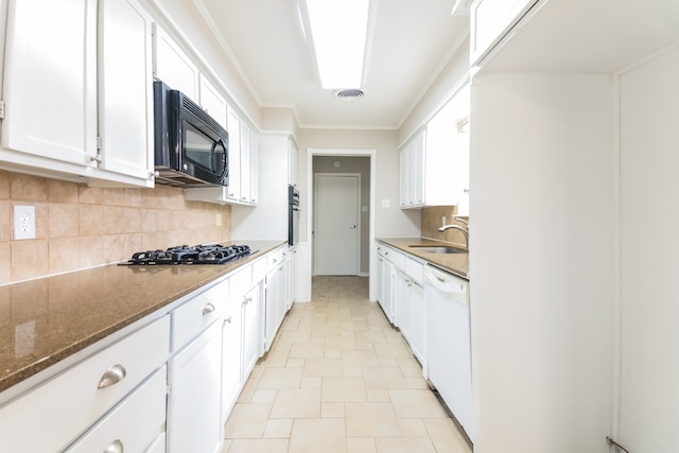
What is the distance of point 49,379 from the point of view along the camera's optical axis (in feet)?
1.71

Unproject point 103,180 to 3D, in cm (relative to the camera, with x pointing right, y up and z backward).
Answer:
(-97, 19, -120)

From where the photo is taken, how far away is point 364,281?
17.7 feet

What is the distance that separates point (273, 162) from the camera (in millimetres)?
3447

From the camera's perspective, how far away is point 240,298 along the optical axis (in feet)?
5.58

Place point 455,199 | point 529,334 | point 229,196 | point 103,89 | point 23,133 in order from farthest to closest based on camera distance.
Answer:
point 455,199 → point 229,196 → point 529,334 → point 103,89 → point 23,133

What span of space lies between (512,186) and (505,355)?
757 millimetres

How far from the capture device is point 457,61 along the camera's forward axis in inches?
87.4

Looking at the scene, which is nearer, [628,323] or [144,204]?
[628,323]

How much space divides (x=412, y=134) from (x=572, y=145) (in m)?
2.24

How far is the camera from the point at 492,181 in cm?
130

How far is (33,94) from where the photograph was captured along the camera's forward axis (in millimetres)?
820

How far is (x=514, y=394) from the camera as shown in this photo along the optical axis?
1285 mm

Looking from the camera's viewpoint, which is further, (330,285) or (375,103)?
(330,285)

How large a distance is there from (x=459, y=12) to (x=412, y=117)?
2.10 m

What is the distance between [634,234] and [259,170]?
10.4 feet

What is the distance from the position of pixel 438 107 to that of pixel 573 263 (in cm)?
177

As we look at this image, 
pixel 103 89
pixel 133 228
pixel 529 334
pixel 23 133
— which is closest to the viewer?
pixel 23 133

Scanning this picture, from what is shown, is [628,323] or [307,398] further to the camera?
[307,398]

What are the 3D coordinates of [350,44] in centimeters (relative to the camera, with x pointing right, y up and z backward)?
(8, 129, -206)

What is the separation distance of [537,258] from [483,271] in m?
0.24

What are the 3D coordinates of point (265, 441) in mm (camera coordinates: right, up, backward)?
(-379, -1107, -1497)

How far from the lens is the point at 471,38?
1.34m
